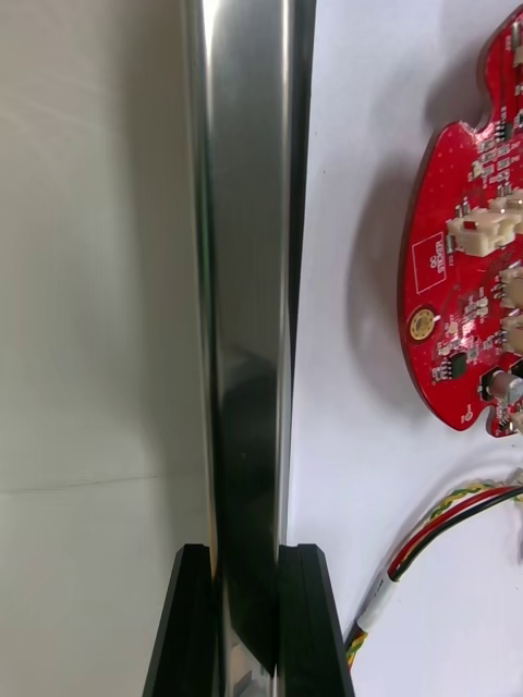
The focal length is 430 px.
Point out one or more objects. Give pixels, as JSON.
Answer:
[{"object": "metal tray", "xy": [246, 273]}, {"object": "round red circuit board", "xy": [469, 273]}]

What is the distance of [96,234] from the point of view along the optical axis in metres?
0.095

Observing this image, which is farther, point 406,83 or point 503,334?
point 503,334

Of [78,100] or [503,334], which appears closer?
[78,100]

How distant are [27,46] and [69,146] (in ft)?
0.057

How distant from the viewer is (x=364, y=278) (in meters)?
0.122

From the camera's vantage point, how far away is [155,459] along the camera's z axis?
0.398 ft

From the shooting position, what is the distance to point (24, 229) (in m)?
0.091

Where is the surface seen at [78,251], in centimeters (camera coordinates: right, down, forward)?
(-3.9, -2.2, 9.5)

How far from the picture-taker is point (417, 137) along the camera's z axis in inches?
4.34

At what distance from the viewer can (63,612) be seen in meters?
0.137

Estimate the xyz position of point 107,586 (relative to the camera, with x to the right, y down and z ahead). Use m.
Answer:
(-0.046, 0.076, 0.137)

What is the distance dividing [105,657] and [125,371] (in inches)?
4.42

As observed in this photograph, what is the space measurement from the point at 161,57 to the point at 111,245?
0.128ft

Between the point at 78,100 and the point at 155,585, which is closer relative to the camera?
the point at 78,100

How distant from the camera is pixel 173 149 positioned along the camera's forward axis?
91 millimetres

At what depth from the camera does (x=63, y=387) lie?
10.7cm

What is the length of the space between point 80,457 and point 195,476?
0.107 ft
